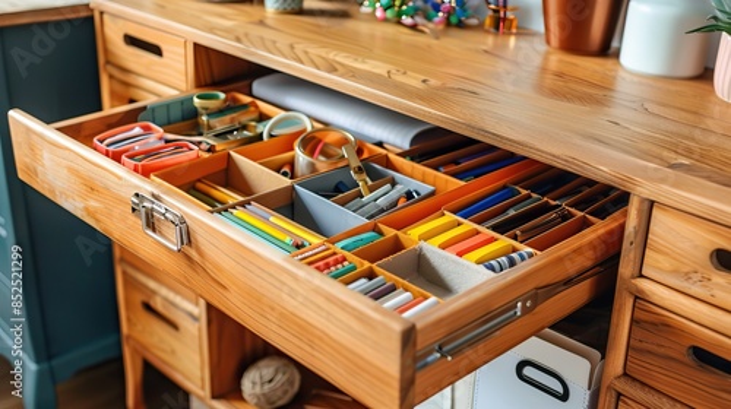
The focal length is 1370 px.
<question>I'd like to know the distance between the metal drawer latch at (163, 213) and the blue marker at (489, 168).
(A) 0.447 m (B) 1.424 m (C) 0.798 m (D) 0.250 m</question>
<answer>A</answer>
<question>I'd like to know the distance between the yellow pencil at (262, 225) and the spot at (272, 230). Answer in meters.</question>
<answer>0.017 m.</answer>
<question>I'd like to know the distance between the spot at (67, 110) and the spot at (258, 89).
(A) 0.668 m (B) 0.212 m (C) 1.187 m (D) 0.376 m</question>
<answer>D</answer>
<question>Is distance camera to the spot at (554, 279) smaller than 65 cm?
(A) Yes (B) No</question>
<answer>B</answer>
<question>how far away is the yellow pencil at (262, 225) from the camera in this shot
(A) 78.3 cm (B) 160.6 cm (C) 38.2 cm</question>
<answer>B</answer>
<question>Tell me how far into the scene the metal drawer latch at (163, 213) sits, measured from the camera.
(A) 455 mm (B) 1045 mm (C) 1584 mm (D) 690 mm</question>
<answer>C</answer>
